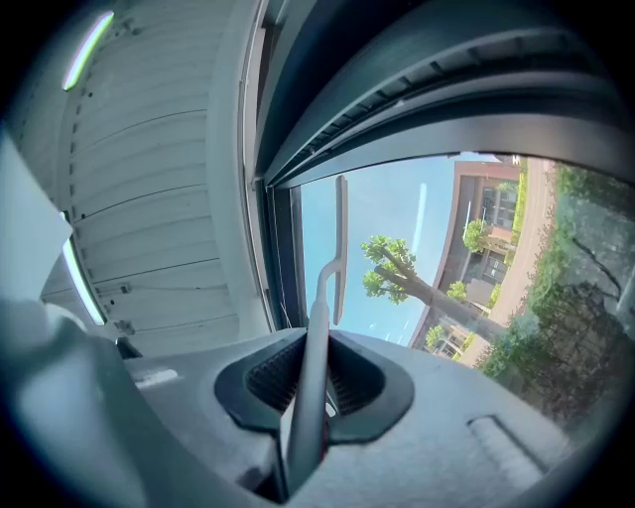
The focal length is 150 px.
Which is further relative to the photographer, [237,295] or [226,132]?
[237,295]

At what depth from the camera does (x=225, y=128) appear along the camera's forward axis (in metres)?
0.789

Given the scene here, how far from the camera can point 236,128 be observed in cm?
78.3

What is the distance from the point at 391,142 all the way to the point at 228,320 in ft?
6.558

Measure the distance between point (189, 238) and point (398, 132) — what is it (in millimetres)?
1617

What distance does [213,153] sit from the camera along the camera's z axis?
34.18 inches

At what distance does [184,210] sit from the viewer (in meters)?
1.037

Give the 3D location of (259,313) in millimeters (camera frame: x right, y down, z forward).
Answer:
(-433, 432, 1034)

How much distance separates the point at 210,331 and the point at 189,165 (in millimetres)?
1779

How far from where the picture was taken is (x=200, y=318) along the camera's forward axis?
4.500 feet

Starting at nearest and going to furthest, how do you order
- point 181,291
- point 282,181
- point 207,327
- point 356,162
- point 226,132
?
point 356,162
point 282,181
point 226,132
point 181,291
point 207,327

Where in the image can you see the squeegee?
(316, 347)

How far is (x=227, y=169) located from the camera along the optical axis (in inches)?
35.21

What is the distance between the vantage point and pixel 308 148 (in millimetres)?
121

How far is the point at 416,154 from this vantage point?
0.305 feet

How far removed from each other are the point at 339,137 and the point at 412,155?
0.061m

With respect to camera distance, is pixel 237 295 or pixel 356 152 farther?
pixel 237 295

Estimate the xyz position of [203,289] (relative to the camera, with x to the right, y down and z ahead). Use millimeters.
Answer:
(-1168, 353, 1309)
